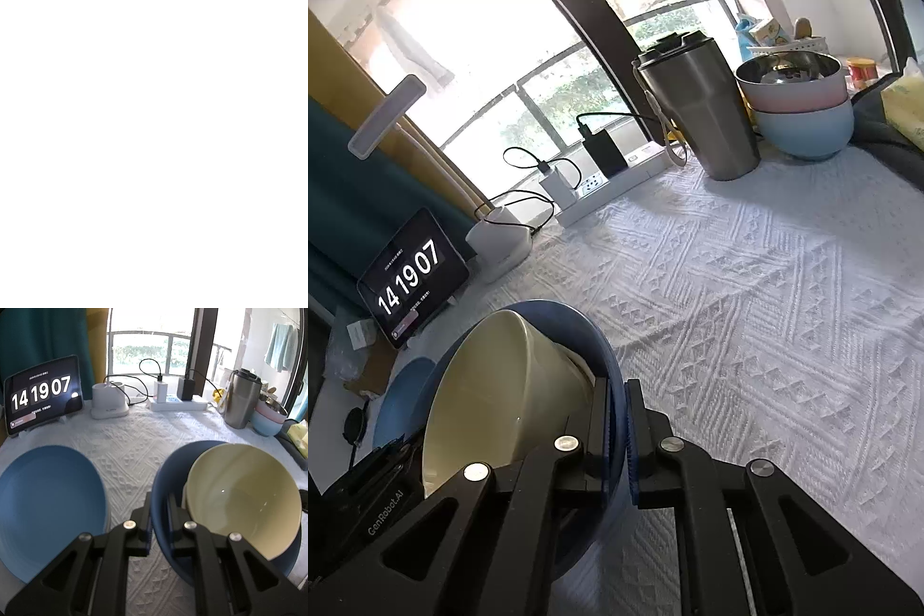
1. Camera distance of the spot at (x=240, y=451)?
A: 0.138 metres
B: 0.214 metres
A
2. Where along the depth axis is the spot at (x=235, y=413), counting from the camera?
A: 0.198 metres
B: 0.562 metres
C: 0.333 metres
C
3. Estimate the camera's range to the cream bowl at pixel (x=243, y=502).
A: 0.212 metres
B: 0.318 metres
C: 0.141 metres
D: 0.477 metres
C
